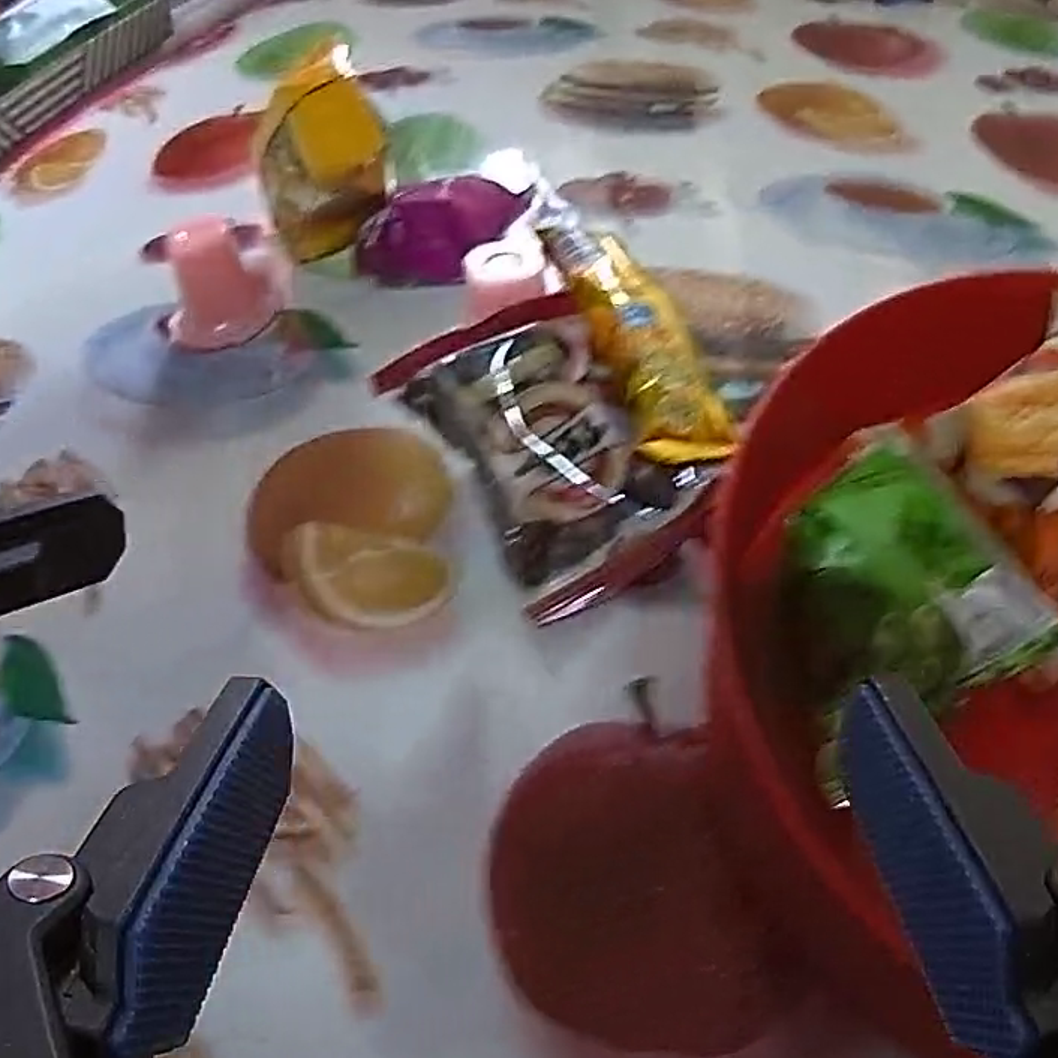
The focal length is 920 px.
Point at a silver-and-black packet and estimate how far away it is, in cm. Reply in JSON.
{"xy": [547, 448], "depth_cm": 25.8}
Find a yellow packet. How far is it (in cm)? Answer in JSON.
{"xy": [636, 342], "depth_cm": 27.9}
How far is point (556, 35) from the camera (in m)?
0.543
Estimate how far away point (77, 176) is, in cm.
46.9
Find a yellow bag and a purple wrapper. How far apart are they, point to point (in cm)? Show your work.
Yellow bag: at (322, 164), depth ≈ 31.4 cm
Purple wrapper: at (433, 228), depth ≈ 33.7 cm
Difference across the image ≈ 4.3 cm
Depth difference = 33.7 - 31.4 = 2.3 cm
Total distance = sqrt(difference across the image^2 + depth difference^2) = sqrt(4.3^2 + 2.3^2) = 4.9 cm
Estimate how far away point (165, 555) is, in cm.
26.7
